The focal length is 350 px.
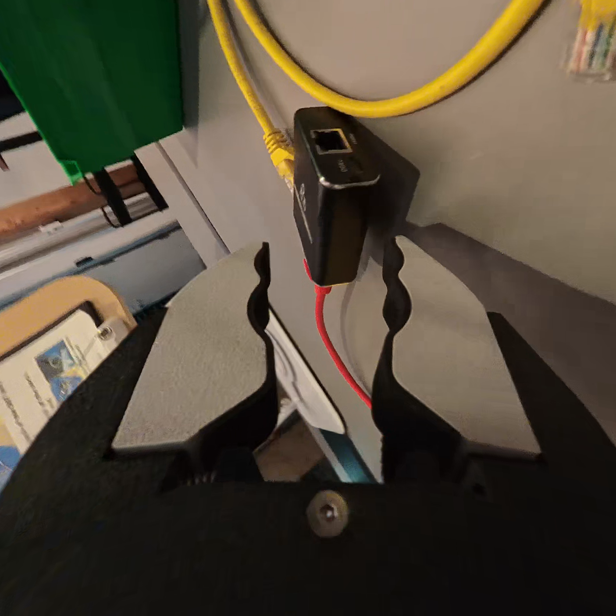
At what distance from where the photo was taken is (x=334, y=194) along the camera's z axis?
117 mm

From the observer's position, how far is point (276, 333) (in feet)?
1.346

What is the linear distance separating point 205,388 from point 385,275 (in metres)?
0.074

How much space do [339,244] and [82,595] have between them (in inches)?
4.52

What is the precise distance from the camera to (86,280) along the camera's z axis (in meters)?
0.350

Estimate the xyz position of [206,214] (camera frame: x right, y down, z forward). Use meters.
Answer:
(-0.116, -0.111, 0.405)

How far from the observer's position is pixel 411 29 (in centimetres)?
9.7

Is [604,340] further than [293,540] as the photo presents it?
Yes

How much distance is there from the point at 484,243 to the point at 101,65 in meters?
0.247

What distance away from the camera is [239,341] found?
0.085 meters

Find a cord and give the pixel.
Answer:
[258, 36]

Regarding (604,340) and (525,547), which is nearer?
(525,547)

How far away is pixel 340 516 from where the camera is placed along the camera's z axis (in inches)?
2.15

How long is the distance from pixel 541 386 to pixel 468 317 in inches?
0.89

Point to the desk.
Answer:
(549, 163)

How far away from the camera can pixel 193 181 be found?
0.381 metres

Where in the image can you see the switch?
(332,195)

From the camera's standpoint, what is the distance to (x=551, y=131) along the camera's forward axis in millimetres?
82

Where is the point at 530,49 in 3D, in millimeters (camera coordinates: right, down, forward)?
(55, -64, 76)
